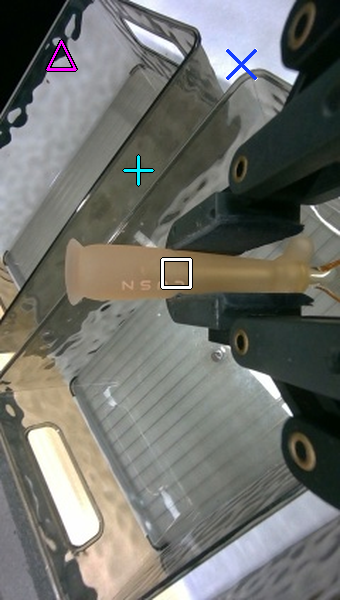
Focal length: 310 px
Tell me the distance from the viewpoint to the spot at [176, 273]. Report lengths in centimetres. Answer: 8.2 centimeters.
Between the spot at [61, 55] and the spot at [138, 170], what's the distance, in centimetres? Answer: 15.3 centimeters.
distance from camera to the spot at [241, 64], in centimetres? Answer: 24.2 centimeters.
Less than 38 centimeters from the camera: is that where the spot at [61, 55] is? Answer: Yes.
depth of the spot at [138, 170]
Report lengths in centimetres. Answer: 19.9 centimeters.
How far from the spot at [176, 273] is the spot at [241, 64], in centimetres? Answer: 24.9 centimeters.
